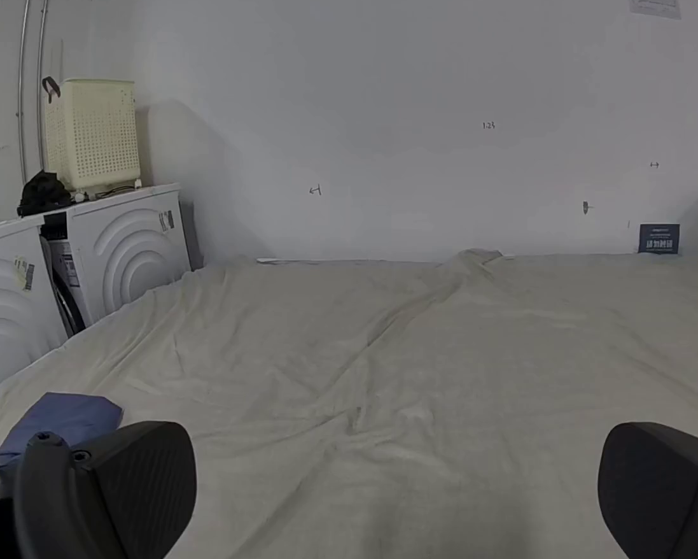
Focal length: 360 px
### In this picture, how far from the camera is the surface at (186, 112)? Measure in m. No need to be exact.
~1.41 meters

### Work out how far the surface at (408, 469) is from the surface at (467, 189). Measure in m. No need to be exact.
~0.98 meters

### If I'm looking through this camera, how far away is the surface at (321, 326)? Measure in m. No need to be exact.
~0.80 meters

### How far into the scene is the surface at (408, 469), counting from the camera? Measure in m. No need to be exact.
~0.41 meters

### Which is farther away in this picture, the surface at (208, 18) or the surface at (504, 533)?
The surface at (208, 18)

